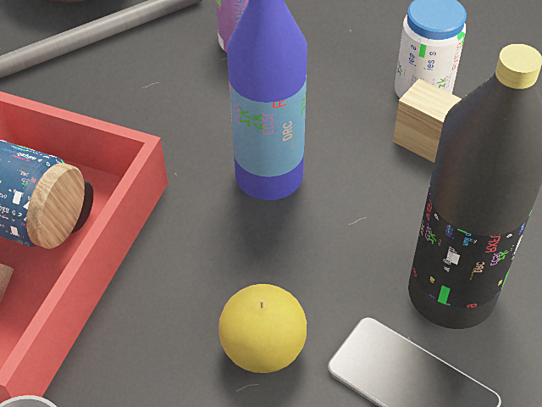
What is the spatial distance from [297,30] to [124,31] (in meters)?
0.386

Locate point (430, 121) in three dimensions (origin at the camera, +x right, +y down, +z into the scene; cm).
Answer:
(17.2, -8.8, 91.6)

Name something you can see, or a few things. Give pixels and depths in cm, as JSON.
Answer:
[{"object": "bottle", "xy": [480, 194], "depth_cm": 66.6}]

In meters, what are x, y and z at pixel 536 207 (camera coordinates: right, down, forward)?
(0.286, 0.004, 0.917)

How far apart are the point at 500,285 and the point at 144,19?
0.576 m

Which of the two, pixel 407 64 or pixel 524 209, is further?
pixel 407 64

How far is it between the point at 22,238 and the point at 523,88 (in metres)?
0.461

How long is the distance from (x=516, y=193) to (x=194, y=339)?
0.339 m

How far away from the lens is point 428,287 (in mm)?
796

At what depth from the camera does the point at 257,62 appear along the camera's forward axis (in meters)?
0.775

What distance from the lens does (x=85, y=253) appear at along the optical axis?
0.794 meters

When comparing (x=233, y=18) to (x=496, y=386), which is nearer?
(x=496, y=386)

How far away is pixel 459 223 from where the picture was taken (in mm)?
703

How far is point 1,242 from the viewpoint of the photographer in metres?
0.892

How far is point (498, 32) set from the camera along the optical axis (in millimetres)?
1091

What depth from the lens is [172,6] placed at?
110.4cm

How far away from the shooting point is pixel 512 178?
2.118ft
